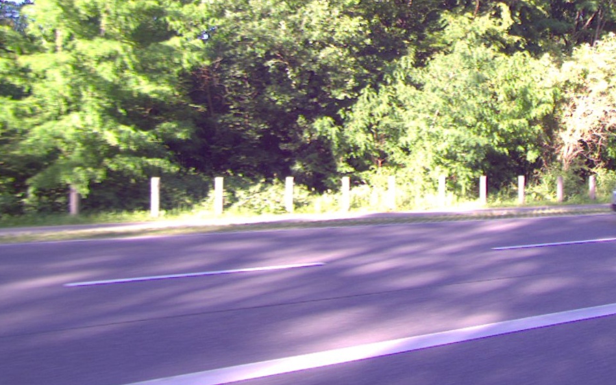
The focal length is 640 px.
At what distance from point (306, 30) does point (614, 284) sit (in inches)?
548

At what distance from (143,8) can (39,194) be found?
7.74 m

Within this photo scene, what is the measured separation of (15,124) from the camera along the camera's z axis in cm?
1555

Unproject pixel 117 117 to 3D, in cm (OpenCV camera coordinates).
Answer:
(-478, -182, 1613)

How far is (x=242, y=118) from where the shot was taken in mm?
20568

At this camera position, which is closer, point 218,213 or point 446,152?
point 218,213

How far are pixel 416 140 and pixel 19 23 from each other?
11.0 metres

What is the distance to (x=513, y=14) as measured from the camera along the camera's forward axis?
77.3 feet

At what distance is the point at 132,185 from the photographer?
52.2 feet

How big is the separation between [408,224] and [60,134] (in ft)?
26.8

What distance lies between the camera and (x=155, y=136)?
1582 centimetres

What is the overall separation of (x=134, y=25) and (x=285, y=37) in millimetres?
4588

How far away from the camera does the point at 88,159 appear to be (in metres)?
14.3

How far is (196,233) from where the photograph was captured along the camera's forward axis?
1012 centimetres

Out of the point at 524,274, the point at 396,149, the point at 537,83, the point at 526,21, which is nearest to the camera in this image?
the point at 524,274

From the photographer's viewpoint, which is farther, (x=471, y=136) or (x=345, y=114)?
(x=345, y=114)

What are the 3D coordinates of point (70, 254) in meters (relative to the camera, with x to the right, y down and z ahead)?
(-2.95, 0.73, 8.15)

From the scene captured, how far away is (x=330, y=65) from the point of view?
68.7 ft

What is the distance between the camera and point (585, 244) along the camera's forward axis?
9.35m

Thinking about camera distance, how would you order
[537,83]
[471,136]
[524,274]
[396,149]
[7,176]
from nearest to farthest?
1. [524,274]
2. [7,176]
3. [471,136]
4. [396,149]
5. [537,83]

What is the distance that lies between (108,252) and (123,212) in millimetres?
6157

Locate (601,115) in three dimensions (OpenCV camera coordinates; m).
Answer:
(11.49, -2.88, 24.46)

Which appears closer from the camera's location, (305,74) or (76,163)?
(76,163)
